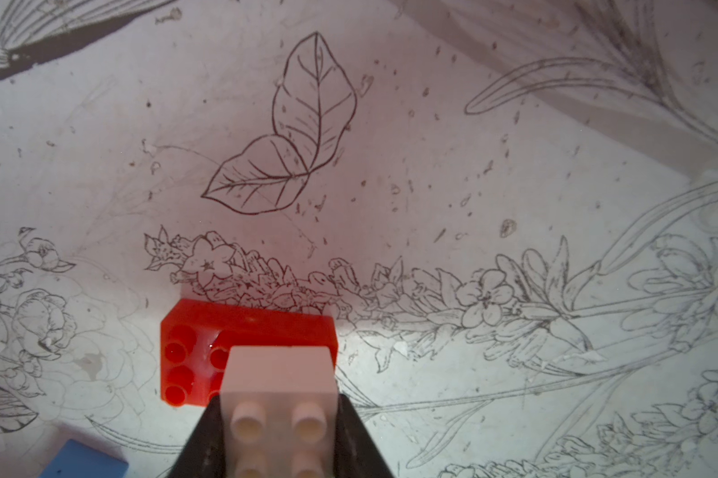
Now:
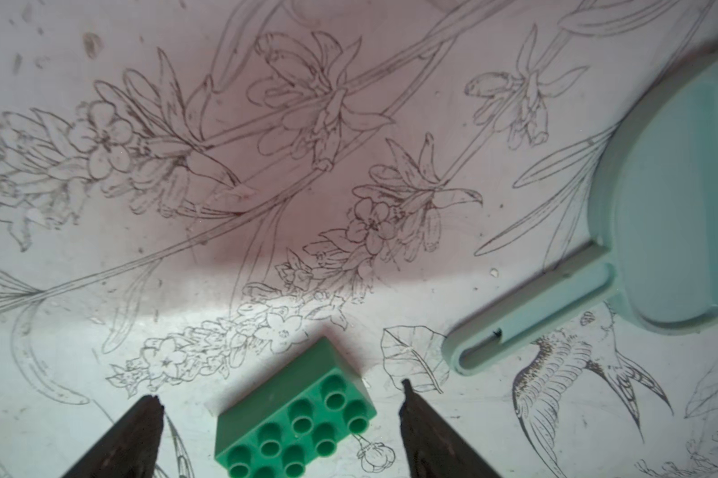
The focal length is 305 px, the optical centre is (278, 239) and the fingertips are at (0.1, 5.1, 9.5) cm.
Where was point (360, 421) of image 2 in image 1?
out of view
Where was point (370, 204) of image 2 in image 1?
[716, 387]
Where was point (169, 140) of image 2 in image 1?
[541, 306]
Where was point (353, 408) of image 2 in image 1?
out of view
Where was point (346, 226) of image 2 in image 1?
[683, 403]
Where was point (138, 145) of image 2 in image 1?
[513, 306]
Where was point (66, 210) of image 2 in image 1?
[428, 347]
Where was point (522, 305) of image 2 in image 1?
out of view
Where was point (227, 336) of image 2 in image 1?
out of view
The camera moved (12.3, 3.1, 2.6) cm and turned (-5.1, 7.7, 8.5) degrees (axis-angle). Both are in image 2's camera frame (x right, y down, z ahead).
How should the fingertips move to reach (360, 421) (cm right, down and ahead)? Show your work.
Match in image 1: out of view, so can't triangulate
Depth ≈ 12.6 cm
Right of the camera ≈ 3.4 cm
Down from the camera ≈ 7.0 cm
Offset = (right, down, depth) − fingertips = (3.4, 7.0, 12.6) − (0.1, 5.1, 9.5) = (3.3, 1.9, 3.1) cm
Between the fingers? no
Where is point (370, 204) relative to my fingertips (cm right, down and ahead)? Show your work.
Match in image 1: (716, 387)
Lens distortion: small
Corrected for the turn = (716, 387) rotated by (5.1, -7.7, -8.5) degrees = (613, 284)
Shift in x = 613 − 370 = 243 px
Pixels from centre = 613 − 278 = 335 px
Depth = (focal length × move right − pixels from centre × move ahead) / shift = (305 × 12.3 − 335 × 2.6) / 243 = (3751.5 − 871) / 243 = 2880.5 / 243 = 11.9 cm
Right of the camera = (x − centre x) × depth / focal length = (370 − 278) × 11.9 / 305 = 3.6 cm
Down from the camera = (y − centre y) × depth / focal length = (204 − 239) × 11.9 / 305 = -1.4 cm
Offset = (right, down, depth) − fingertips = (3.6, -1.4, 11.9) − (0.1, 5.1, 9.5) = (3.5, -6.5, 2.4) cm
Between the fingers? no
